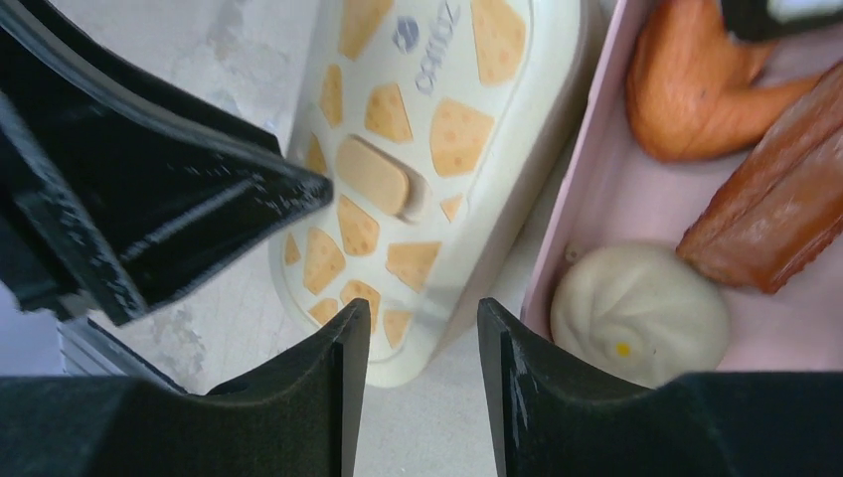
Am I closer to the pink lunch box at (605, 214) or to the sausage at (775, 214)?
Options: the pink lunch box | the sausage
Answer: the pink lunch box
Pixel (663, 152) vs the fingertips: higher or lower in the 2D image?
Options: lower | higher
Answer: higher
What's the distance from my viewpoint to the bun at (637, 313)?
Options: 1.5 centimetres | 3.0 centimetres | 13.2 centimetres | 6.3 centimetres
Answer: 13.2 centimetres
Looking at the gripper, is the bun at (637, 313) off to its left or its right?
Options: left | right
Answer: right
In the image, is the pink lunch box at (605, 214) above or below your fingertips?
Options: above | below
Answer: above
